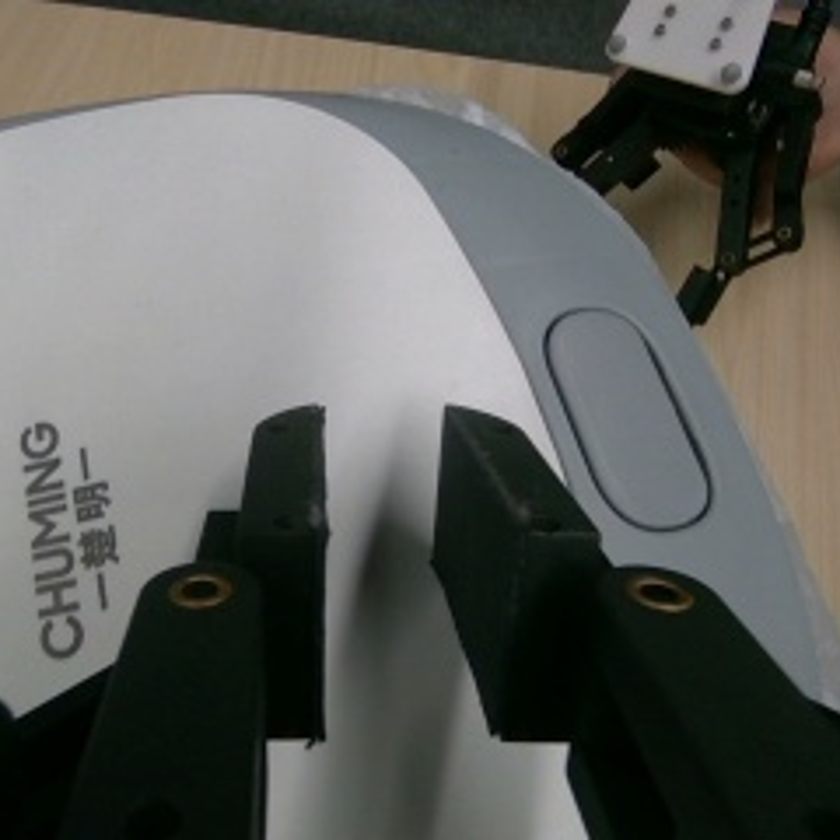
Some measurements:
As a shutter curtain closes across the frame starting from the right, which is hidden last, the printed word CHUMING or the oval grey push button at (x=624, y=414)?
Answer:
the printed word CHUMING
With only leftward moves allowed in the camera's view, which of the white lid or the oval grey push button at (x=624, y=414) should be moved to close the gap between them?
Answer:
the oval grey push button
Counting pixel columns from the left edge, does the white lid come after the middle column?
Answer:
no
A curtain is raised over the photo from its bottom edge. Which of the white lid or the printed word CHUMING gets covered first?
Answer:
the printed word CHUMING
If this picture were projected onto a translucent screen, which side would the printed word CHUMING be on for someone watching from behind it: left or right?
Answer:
right
